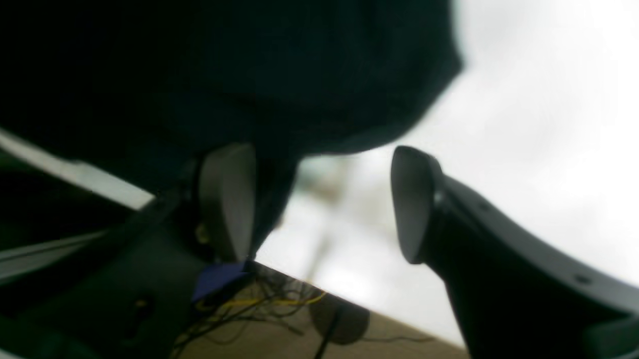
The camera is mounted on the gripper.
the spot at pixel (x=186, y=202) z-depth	78 mm
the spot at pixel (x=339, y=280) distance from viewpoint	207 mm
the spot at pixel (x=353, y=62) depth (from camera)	184 mm
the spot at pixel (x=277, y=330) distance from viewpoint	1087 mm
